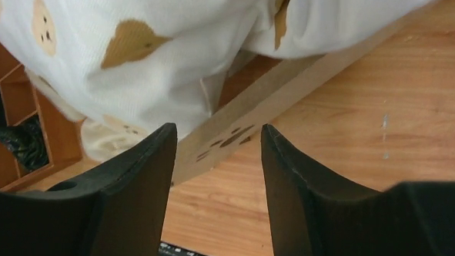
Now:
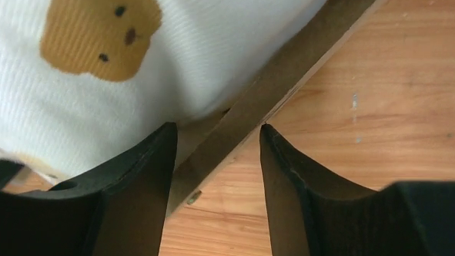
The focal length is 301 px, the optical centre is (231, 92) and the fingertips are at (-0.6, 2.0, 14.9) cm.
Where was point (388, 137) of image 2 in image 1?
[414, 156]
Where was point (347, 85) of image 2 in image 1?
[379, 107]
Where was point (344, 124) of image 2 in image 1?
[374, 141]
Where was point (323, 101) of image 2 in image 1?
[356, 119]
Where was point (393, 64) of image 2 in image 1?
[422, 92]
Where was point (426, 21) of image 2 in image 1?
[453, 57]
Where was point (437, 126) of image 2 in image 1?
out of view
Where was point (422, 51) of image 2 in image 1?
[449, 82]
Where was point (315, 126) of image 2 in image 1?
[348, 141]
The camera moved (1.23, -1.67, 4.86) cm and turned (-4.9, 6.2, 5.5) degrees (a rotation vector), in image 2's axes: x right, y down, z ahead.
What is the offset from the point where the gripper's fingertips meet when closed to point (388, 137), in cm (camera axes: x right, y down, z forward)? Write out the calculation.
Same point in image 1: (414, 156)
Lens distortion: small
Corrected for the turn = (414, 156) rotated by (4.9, -6.2, -5.5) degrees = (374, 112)
Parallax in y = 112 - 137 = -25 px
Pixels from centre = 112 - 92 = 20 px
Depth = (focal length * move down - pixels from centre * move ahead) / parallax = (301 * (-1.67) - 20 * 4.86) / (-25) = (-502.67 - 97.2) / (-25) = -599.87 / (-25) = 24.0 cm
Right of the camera: about 12.7 cm
Down from the camera: about 3.6 cm
From the fingertips = (right, down, depth) - fingertips = (12.7, 3.6, 24.0) - (-0.6, 2.0, 14.9) = (13.3, 1.6, 9.1) cm
Between the fingers? no
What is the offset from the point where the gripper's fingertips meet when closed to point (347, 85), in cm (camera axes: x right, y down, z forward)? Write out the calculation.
Same point in image 1: (379, 107)
Lens distortion: small
Corrected for the turn = (379, 107) rotated by (4.9, -6.2, -5.5) degrees = (340, 69)
Parallax in y = 69 - 85 = -16 px
Pixels from centre = 69 - 92 = -23 px
Depth = (focal length * move down - pixels from centre * move ahead) / parallax = (301 * (-1.67) - (-23) * 4.86) / (-16) = (-502.67 - (-111.78)) / (-16) = -390.89 / (-16) = 24.4 cm
Right of the camera = (x - centre x) * depth / focal length = (347 - 231) * 24.4 / 301 = 9.4 cm
Down from the camera = (y - centre y) * depth / focal length = (85 - 92) * 24.4 / 301 = -0.6 cm
From the fingertips = (right, down, depth) - fingertips = (9.4, -0.6, 24.4) - (-0.6, 2.0, 14.9) = (10.0, -2.6, 9.5) cm
Between the fingers? no
